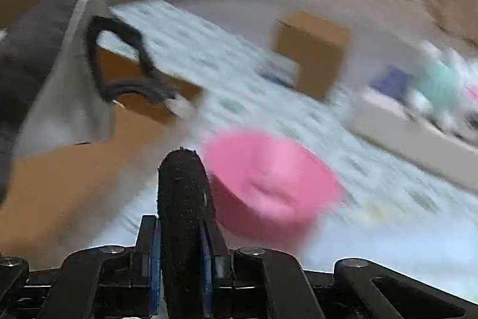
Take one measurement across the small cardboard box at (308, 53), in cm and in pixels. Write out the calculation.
Physical span ≈ 11.9 cm
Endpoints: (274, 40), (341, 67)
Apparent span = sqrt((341 - 274)^2 + (67 - 40)^2) = 72 px
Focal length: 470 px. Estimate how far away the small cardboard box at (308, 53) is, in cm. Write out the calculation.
Depth = focal length * physical span / apparent span = 470 * 11.9 / 72 = 77.7 cm
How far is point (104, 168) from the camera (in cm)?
46.7
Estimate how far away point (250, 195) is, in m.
0.261
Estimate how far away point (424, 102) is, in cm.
62.6
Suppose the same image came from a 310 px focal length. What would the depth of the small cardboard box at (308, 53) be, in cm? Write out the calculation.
Depth = focal length * physical span / apparent span = 310 * 11.9 / 72 = 51.2 cm
